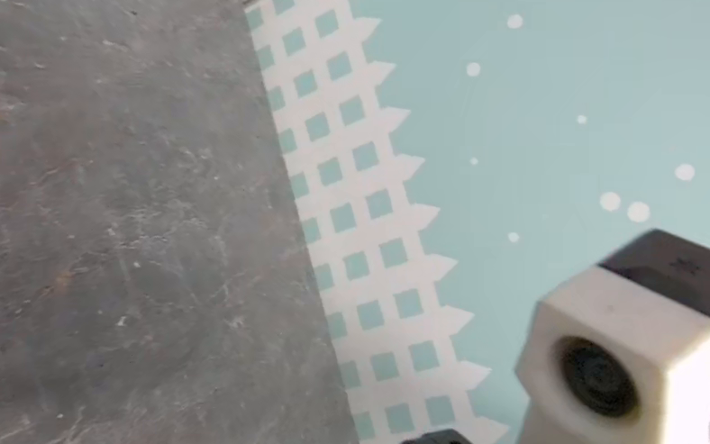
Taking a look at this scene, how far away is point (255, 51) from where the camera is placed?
83.7cm

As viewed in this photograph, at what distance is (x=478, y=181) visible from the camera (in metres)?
0.743

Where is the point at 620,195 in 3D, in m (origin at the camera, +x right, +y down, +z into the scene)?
(0.268, -0.025, 0.698)

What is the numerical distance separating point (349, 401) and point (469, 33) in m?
0.441

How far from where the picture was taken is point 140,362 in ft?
1.258

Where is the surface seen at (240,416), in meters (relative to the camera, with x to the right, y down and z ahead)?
(-0.095, 0.149, 0.482)

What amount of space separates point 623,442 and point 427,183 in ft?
2.039

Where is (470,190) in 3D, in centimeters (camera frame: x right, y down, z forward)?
(12.7, -3.4, 74.5)

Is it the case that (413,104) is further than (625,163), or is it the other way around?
(413,104)

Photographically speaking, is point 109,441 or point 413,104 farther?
point 413,104

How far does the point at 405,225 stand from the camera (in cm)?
76.3

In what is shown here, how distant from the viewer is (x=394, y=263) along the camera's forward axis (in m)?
0.762

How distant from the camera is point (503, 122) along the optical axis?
741mm

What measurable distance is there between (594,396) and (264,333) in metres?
0.443

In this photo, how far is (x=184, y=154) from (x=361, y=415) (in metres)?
0.396

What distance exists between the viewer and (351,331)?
77.1 cm

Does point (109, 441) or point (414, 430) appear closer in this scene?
point (109, 441)

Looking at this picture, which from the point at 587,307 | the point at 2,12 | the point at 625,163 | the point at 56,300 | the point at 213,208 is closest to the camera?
the point at 587,307

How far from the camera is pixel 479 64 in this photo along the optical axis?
754mm

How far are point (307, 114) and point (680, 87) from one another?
1.338 feet

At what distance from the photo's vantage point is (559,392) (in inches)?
6.05

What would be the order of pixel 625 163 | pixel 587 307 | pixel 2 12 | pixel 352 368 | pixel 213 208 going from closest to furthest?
pixel 587 307
pixel 2 12
pixel 213 208
pixel 625 163
pixel 352 368
